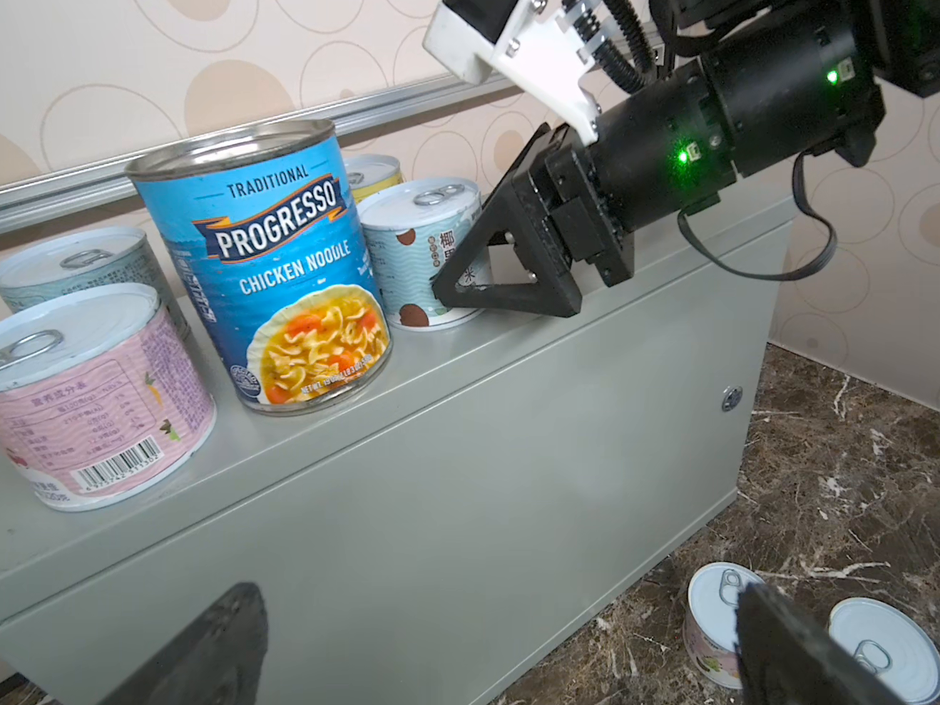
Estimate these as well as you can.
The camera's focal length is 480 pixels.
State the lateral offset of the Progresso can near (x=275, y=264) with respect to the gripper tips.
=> From here, 9.1 centimeters left.
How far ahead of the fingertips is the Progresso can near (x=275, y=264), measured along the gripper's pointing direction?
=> 12.7 centimeters.
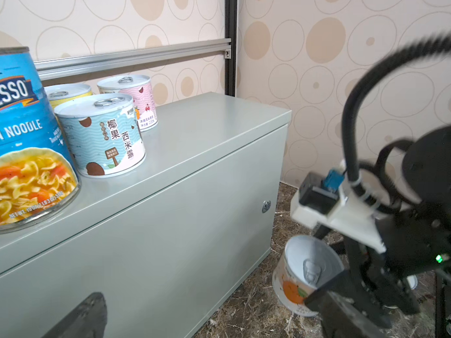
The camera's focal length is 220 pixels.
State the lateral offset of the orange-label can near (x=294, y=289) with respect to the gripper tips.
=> From here, 10.1 centimeters right.
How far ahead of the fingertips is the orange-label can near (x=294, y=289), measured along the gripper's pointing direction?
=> 12.1 centimeters.
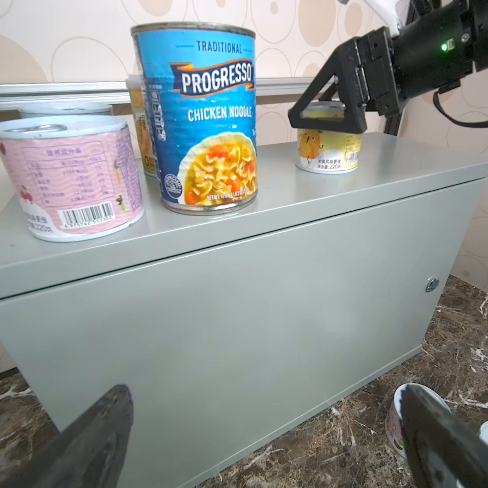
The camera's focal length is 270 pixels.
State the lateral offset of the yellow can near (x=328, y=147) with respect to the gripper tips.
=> From here, 6.8 centimeters right.
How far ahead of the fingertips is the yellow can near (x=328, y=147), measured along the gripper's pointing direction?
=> 23.4 centimeters.
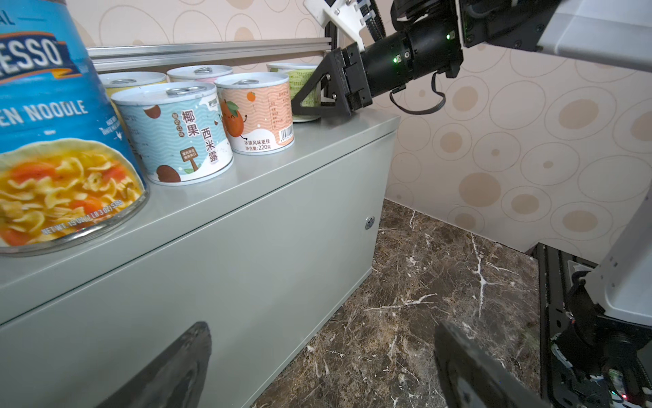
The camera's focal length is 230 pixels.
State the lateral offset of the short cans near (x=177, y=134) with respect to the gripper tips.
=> From here, 10.7 centimeters left.
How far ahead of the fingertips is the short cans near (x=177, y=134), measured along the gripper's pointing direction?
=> 11.4 centimeters.
